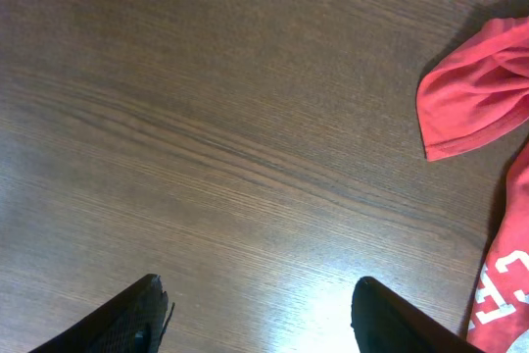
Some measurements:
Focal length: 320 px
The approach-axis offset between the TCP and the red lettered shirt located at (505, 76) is 22.6 cm.
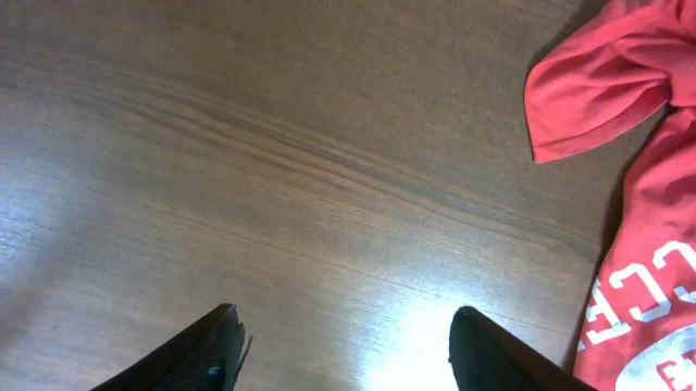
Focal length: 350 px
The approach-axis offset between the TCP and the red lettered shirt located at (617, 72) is 22.3 cm.
